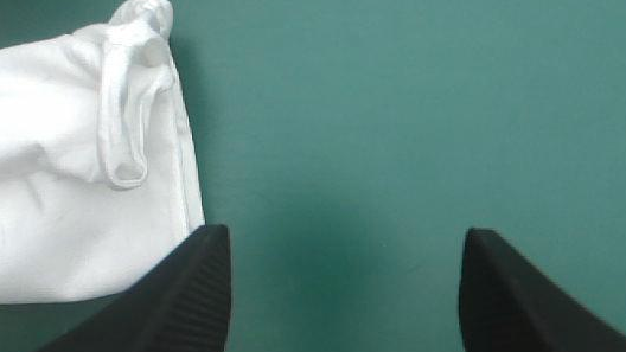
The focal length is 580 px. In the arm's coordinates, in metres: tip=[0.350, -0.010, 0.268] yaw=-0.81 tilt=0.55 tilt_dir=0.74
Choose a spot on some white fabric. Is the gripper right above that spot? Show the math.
White fabric: pixel (81, 192)
Where the gripper would land: (334, 244)
Gap right in the image ≈ -0.119 m
Gap up in the image ≈ 0.024 m
Image right, in the arm's axes = (cos(yaw), sin(yaw)) = (cos(-0.81), sin(-0.81)) = (0.689, -0.724)
Image up, in the arm's axes = (-sin(yaw), cos(yaw)) = (0.724, 0.689)
Move = gap right × image right + gap up × image up = -0.119 × (0.689, -0.724) + 0.024 × (0.724, 0.689) = (-0.065, 0.103) m
Target = tip + move = (0.350, -0.010) + (-0.065, 0.103) = (0.285, 0.093) m
Distance to move = √((-0.065)² + 0.103²) = 0.122 m
Lined up (within 0.02 m)? 0.122 ≥ 0.02, so no
